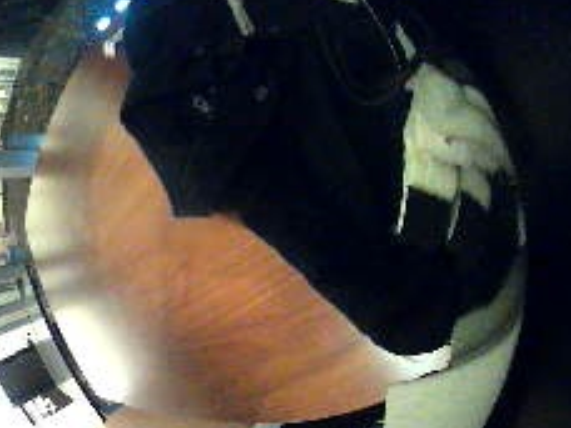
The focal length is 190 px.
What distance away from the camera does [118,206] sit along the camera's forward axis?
14.1 centimetres

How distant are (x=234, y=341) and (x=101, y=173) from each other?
23.2 centimetres

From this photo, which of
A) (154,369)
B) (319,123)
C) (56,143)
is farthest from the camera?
(56,143)

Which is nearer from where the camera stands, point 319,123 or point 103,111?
point 319,123

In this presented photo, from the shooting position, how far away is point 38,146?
1.233 feet

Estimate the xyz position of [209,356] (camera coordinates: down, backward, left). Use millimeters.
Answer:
(130, -130, 58)

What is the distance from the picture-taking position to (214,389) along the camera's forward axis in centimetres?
12.8

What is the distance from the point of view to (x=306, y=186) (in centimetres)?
11.3

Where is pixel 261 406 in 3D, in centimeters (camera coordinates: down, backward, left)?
(17.7, -12.4, 0.0)

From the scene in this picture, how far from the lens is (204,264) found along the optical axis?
0.131 metres

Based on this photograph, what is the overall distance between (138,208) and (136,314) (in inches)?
4.83

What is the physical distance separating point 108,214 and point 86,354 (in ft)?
1.148

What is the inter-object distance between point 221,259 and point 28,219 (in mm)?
621

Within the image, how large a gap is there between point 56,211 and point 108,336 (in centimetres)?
24.9

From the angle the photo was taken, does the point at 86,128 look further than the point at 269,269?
Yes

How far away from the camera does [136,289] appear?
138 mm

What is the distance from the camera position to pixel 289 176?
11.4 cm

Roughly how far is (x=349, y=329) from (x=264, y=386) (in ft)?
0.294

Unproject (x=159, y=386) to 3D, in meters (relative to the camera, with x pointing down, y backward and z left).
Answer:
(0.223, -0.135, 0.137)

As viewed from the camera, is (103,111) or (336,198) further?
(103,111)

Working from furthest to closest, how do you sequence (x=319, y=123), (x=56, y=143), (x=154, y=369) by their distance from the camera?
1. (x=56, y=143)
2. (x=154, y=369)
3. (x=319, y=123)

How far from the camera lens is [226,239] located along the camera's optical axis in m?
0.130

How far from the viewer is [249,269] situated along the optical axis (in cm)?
12.8
